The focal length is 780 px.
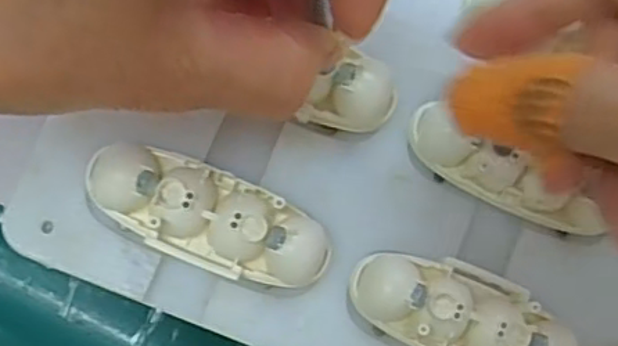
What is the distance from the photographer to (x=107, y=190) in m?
0.192

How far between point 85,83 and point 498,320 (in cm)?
12.0

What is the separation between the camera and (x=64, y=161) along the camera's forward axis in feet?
0.669

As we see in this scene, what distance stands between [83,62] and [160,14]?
16mm

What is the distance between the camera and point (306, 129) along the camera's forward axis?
8.46 inches

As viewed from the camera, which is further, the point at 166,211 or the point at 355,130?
the point at 355,130

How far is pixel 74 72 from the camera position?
134 millimetres

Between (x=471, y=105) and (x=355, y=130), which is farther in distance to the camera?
(x=355, y=130)

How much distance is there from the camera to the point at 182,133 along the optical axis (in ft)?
0.686

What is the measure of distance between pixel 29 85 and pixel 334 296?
10.4cm

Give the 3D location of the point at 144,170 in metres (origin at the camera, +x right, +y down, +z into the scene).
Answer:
(-0.040, 0.000, 0.192)

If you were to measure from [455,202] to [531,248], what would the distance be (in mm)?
26

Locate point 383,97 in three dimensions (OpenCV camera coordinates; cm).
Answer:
(2.0, -1.9, 20.6)

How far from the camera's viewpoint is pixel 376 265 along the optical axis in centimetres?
20.4

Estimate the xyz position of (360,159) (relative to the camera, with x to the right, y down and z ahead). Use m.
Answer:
(0.015, -0.003, 0.216)

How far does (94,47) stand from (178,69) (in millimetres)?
19

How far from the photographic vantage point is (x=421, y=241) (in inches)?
8.39

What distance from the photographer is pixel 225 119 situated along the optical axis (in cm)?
21.4

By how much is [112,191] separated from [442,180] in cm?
9.0

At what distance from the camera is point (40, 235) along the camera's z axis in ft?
0.658
